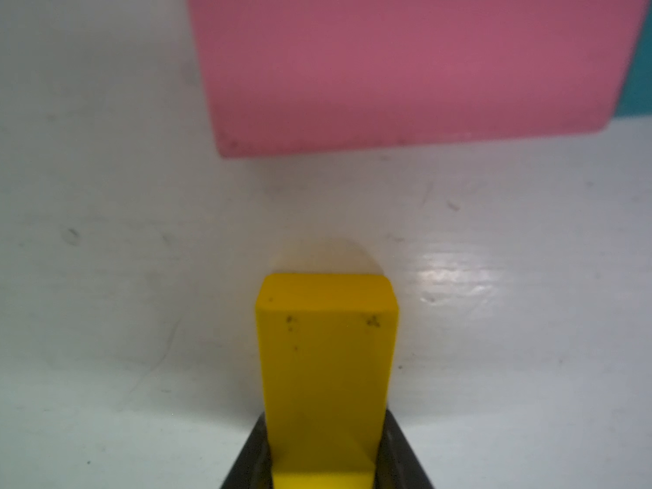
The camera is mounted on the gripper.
Question: Looking at this frame, how far are the fingertips from the yellow block near [326, 354]? A rough figure will do.
Answer: 44 mm

